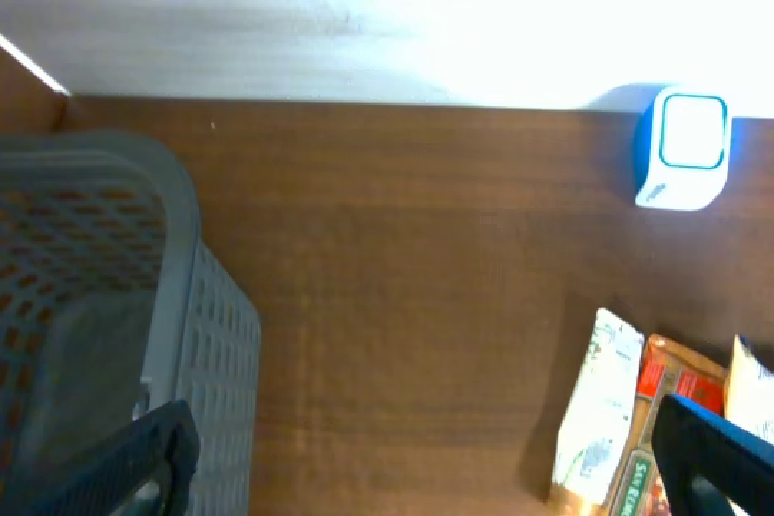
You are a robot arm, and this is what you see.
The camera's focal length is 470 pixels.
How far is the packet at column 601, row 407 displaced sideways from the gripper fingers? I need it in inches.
right 6.9

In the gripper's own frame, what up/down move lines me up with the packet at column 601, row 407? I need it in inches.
down 10.7

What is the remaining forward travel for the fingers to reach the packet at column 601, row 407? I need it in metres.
0.290

